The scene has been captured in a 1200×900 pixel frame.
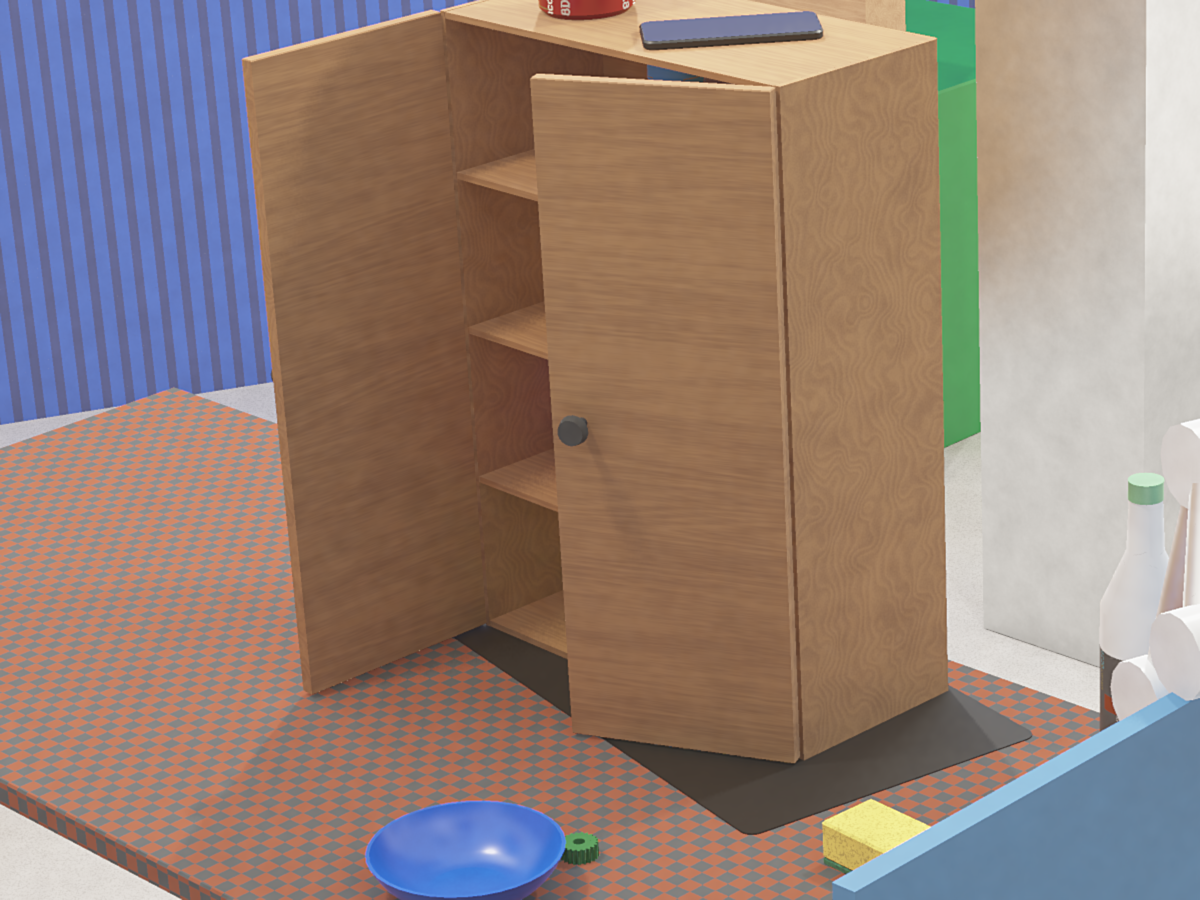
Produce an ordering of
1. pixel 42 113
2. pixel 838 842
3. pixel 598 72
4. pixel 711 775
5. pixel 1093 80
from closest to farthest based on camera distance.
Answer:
pixel 838 842, pixel 711 775, pixel 598 72, pixel 1093 80, pixel 42 113

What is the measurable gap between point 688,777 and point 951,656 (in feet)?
7.303

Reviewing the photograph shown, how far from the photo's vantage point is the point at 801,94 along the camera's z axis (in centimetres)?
272.0

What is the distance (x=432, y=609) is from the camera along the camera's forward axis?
318.4 centimetres

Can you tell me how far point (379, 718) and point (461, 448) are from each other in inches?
11.10

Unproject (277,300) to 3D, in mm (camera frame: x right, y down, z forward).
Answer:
(-293, -136, 2964)

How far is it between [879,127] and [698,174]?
0.171 m

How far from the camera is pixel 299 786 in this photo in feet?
9.640

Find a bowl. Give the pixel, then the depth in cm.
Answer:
[466, 852], 278.6 cm

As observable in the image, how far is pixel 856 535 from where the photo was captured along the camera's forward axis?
2.903 metres

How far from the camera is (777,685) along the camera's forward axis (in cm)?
289.5

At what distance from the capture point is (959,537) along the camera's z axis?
5519mm

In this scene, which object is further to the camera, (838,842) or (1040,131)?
(1040,131)

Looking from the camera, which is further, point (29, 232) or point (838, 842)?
point (29, 232)

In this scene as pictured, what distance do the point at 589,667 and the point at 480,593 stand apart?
11.15 inches

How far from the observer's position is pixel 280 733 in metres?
3.041

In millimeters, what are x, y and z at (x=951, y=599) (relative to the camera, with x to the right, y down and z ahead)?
(570, 243, 5285)

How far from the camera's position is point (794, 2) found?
17.524 ft
